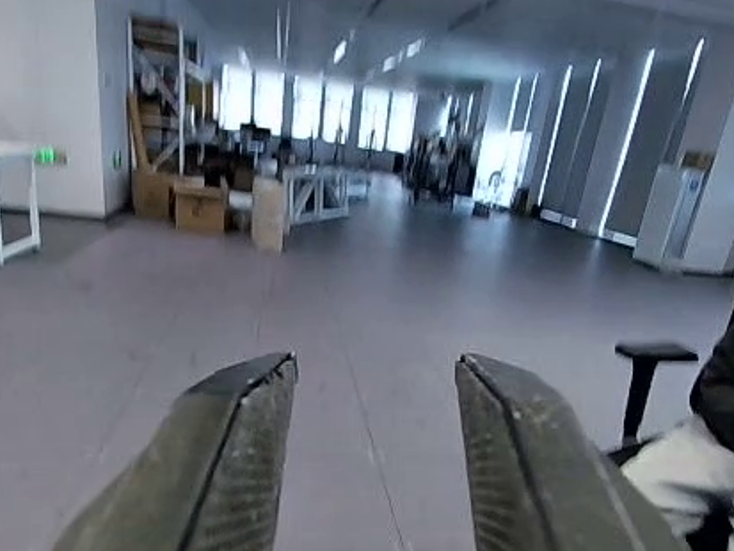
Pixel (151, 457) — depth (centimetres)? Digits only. 6.3
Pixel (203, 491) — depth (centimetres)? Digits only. 5.9
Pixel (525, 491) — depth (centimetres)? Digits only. 5.9
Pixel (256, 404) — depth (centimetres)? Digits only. 7.6
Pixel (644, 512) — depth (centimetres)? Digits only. 5.5
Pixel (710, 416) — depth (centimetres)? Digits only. 112.5
